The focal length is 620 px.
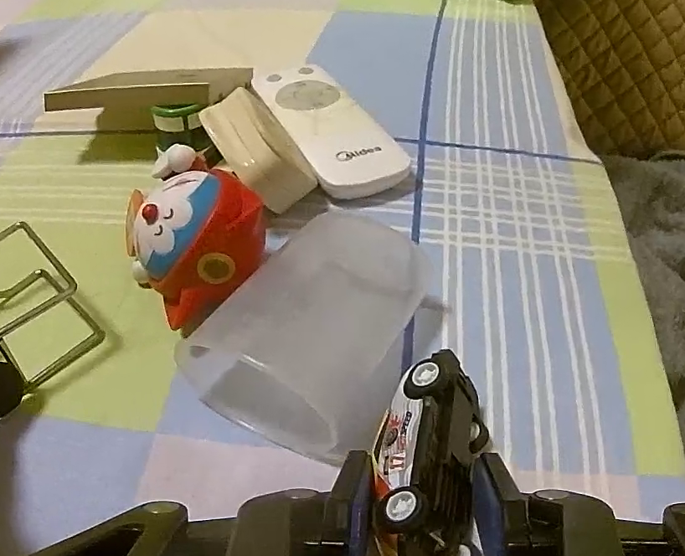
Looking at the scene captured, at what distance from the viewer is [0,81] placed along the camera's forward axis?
14.66 inches

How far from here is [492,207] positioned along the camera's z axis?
0.261 meters

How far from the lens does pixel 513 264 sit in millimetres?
236

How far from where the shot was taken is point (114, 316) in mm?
219

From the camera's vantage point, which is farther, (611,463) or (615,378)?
(615,378)

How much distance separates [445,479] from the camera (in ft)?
0.417

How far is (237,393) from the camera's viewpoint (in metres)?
0.191

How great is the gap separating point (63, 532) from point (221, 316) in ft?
0.268

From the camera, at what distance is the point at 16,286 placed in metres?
0.231

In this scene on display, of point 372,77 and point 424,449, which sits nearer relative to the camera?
point 424,449

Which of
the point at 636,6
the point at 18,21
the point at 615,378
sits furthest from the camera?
the point at 636,6

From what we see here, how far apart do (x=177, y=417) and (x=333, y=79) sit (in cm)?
22.7

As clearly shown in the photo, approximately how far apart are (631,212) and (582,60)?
174mm

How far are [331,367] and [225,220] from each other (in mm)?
60

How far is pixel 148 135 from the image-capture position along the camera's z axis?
30.9 centimetres

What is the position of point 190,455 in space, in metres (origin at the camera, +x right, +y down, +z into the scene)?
(-0.046, 0.052, 0.178)

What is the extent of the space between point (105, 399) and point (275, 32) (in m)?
0.291

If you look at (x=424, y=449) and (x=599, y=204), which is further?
(x=599, y=204)

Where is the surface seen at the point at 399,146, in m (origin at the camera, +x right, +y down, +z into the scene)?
(0.025, -0.058, 0.273)

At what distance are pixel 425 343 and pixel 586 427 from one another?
0.060 meters

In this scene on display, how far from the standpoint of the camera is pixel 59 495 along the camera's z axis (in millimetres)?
166

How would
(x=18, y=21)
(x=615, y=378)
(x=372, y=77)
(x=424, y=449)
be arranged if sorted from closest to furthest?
(x=424, y=449)
(x=615, y=378)
(x=372, y=77)
(x=18, y=21)

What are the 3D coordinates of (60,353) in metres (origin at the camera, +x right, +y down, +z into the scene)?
(-0.101, 0.025, 0.207)
